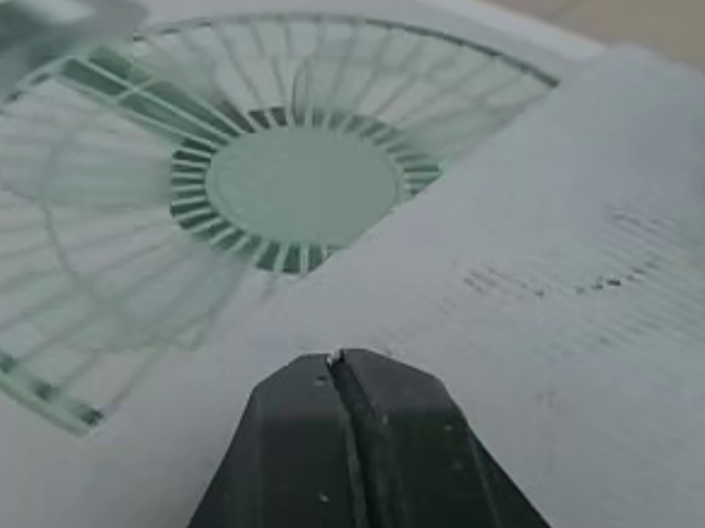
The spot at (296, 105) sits 161 mm from the camera.
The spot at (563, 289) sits 125 mm from the camera.
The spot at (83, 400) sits 107 mm from the camera.
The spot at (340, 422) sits 85 mm from the camera.
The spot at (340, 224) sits 138 mm from the camera.
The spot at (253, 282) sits 126 mm from the camera.
